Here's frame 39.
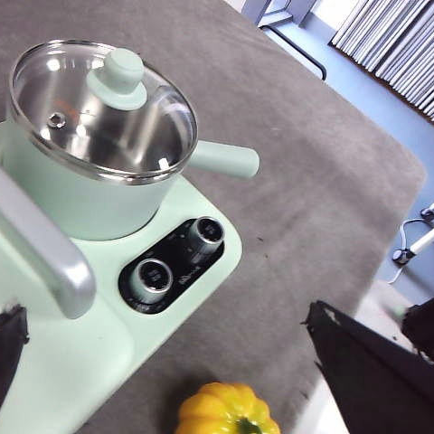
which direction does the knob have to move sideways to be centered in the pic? right
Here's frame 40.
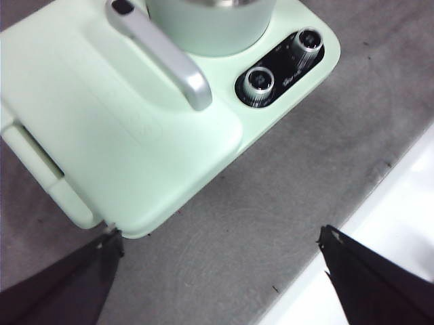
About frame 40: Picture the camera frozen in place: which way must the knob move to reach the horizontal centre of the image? left
